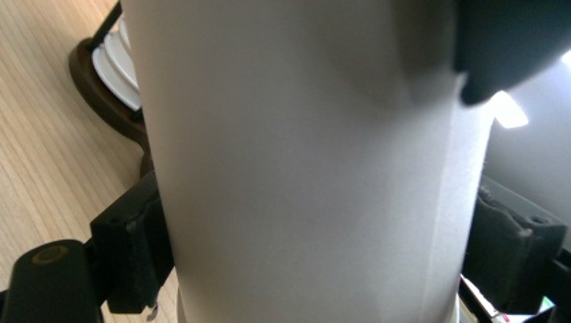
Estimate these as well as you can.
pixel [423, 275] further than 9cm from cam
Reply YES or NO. NO
